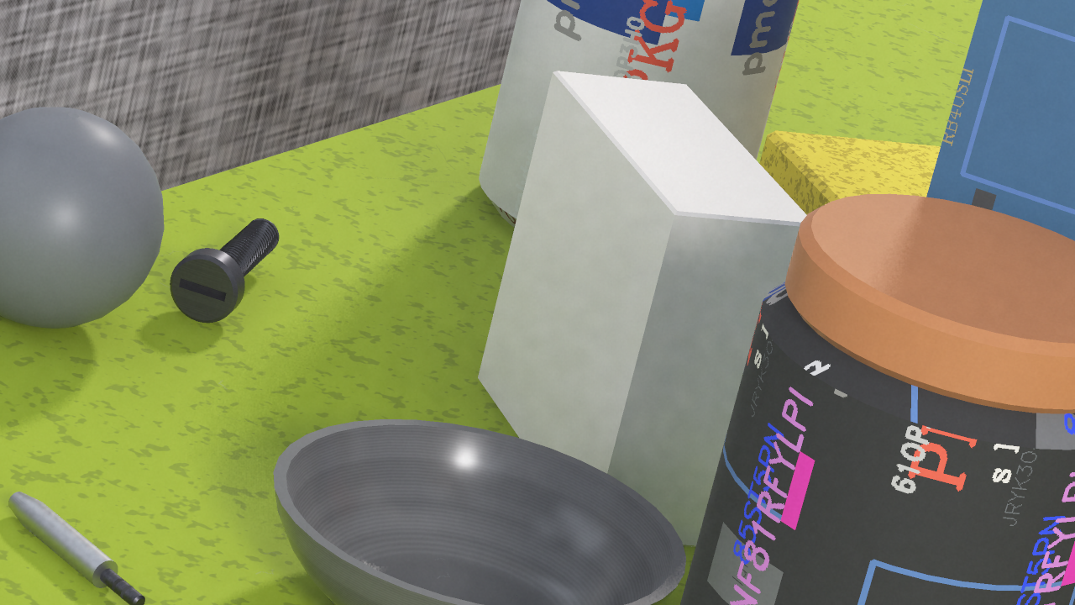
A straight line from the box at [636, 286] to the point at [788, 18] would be 20.3 centimetres long.
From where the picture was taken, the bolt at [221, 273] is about 105.3 centimetres away.
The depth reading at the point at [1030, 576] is 77.6 centimetres.
